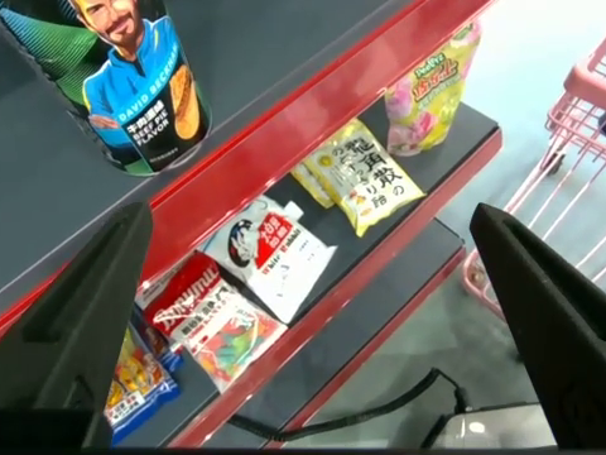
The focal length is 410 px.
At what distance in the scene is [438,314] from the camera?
3.431 feet

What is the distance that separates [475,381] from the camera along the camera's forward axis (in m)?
0.992

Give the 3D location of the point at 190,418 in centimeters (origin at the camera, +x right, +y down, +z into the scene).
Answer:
(-15.1, 25.5, 53.6)

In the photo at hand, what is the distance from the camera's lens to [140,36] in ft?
0.545

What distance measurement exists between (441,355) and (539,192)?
1.815ft

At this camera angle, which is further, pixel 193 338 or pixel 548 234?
pixel 548 234

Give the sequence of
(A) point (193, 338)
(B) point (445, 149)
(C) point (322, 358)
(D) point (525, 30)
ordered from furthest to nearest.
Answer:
1. (D) point (525, 30)
2. (C) point (322, 358)
3. (B) point (445, 149)
4. (A) point (193, 338)

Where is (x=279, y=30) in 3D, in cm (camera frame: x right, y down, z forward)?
(-1.5, -12.4, 26.5)

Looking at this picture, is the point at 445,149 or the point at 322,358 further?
the point at 322,358

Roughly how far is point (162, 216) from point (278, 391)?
0.771 meters

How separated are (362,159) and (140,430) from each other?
509 millimetres

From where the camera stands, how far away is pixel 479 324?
103.7 cm

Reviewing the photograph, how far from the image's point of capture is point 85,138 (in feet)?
0.789

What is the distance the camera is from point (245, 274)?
23.24 inches

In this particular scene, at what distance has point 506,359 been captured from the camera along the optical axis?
3.307ft

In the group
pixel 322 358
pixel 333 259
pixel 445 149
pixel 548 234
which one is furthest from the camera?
pixel 548 234

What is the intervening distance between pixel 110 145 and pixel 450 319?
996mm

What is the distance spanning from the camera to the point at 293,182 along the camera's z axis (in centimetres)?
69.2

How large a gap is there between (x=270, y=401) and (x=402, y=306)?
1.198 ft

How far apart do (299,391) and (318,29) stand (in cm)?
80.1

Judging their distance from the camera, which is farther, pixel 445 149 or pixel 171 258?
pixel 445 149

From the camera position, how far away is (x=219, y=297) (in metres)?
0.570

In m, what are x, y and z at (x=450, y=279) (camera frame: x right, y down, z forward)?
(0.374, 0.136, 1.074)
